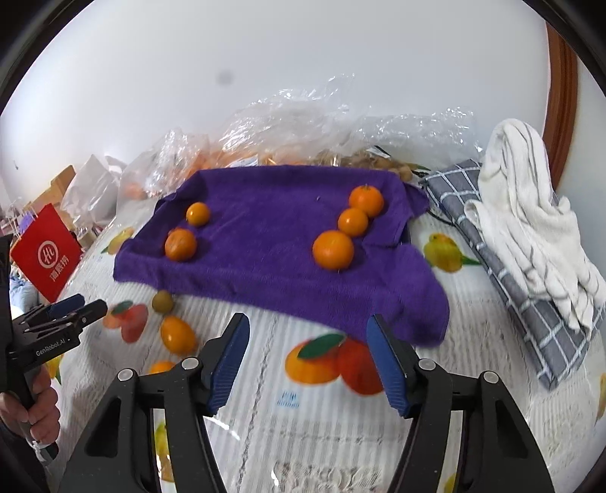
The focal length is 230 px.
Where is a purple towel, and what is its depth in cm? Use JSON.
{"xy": [253, 255], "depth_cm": 25.0}
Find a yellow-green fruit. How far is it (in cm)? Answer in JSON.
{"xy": [163, 303], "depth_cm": 20.1}
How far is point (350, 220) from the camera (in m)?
0.24
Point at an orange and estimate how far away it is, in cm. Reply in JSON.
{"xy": [364, 197], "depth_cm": 25.9}
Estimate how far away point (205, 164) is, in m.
0.36
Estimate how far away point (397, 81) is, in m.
0.30
